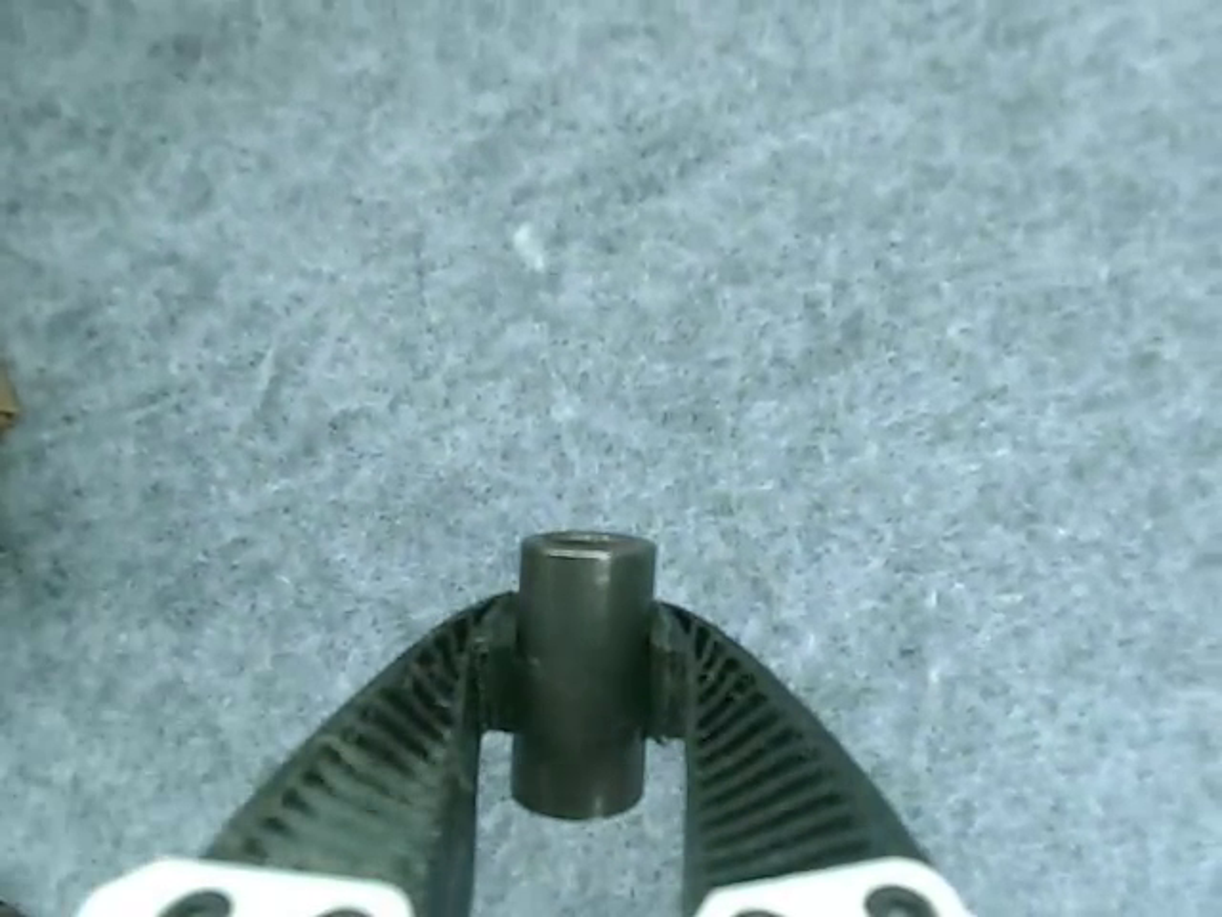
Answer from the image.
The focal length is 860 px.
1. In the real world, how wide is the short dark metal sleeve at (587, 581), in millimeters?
17 mm
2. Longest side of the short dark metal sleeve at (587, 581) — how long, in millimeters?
38 mm
